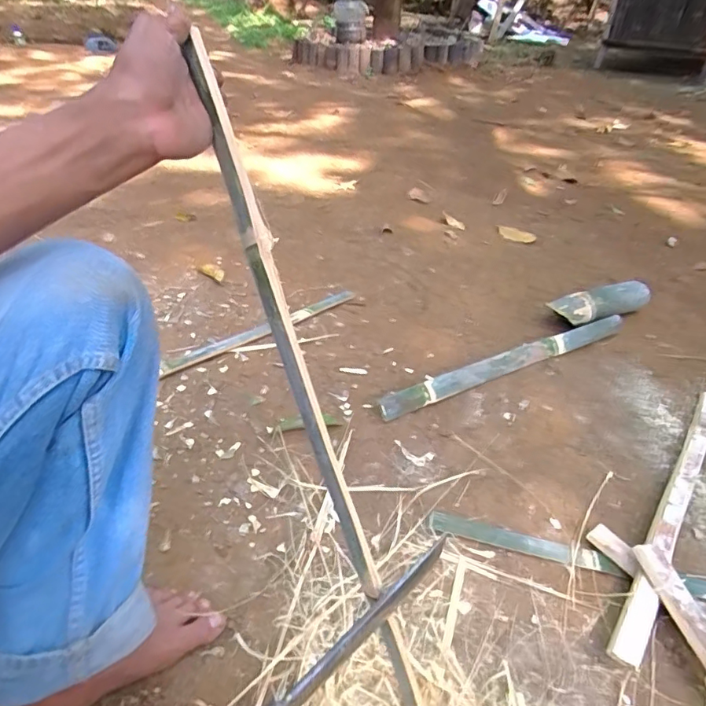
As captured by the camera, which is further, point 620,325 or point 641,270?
point 641,270

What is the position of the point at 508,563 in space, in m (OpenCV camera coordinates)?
(0.210, 0.285, 0.677)

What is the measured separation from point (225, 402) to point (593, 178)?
1.915 meters

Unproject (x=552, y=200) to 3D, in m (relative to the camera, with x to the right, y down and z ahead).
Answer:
(0.726, -0.554, 1.821)

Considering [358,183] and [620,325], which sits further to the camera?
[358,183]

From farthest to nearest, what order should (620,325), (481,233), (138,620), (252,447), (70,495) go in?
(481,233), (620,325), (252,447), (138,620), (70,495)

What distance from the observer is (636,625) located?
58.6 centimetres

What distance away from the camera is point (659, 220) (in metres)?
1.751

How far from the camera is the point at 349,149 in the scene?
2.312 meters

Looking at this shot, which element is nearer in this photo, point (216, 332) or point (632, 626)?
point (632, 626)

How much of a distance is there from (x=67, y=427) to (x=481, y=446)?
25.53 inches

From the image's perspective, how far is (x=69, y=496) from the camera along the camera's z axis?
41.1 cm

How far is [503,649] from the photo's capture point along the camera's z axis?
586 millimetres

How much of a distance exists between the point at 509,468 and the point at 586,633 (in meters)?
0.257

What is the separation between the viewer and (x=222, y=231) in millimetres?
1490

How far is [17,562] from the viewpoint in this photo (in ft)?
1.370

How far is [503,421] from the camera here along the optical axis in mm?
910

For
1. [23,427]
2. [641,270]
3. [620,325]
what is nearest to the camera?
[23,427]

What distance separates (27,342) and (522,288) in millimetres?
1196

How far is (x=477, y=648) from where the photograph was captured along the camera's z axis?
1.912 ft

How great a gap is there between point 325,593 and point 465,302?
2.714 ft

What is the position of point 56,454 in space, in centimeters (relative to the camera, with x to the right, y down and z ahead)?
(-23.3, 8.0, 39.2)

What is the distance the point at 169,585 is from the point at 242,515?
13.0 centimetres
